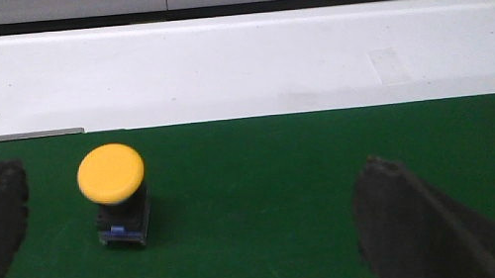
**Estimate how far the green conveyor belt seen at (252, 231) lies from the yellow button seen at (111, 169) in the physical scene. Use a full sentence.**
In the real scene, the yellow button seen at (111, 169) and the green conveyor belt seen at (252, 231) are separated by 4.3in, point to point.

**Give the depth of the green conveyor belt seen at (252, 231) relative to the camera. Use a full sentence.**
From where the picture was taken, the green conveyor belt seen at (252, 231) is about 12.9in away.

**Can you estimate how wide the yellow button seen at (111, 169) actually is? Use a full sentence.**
The width of the yellow button seen at (111, 169) is 1.5in.

